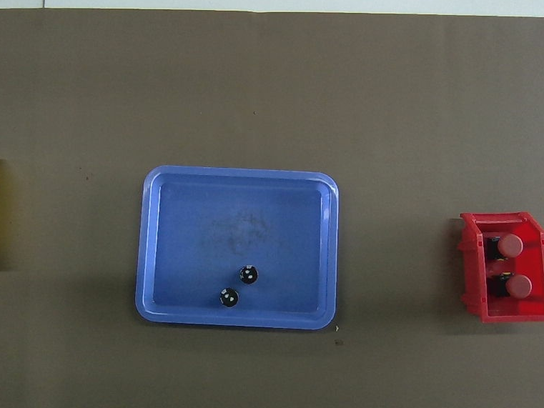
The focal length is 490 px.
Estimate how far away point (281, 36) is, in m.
0.891
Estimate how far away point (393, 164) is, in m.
0.871
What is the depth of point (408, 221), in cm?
85.6
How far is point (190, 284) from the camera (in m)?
0.844
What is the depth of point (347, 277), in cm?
84.4
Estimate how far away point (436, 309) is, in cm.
84.0
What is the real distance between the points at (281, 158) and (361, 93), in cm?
18.7
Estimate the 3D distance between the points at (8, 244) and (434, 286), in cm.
73.9
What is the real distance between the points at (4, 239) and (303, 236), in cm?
51.8
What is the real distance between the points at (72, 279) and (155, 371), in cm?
21.4
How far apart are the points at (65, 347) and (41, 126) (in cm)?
39.1
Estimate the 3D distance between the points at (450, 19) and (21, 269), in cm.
88.6
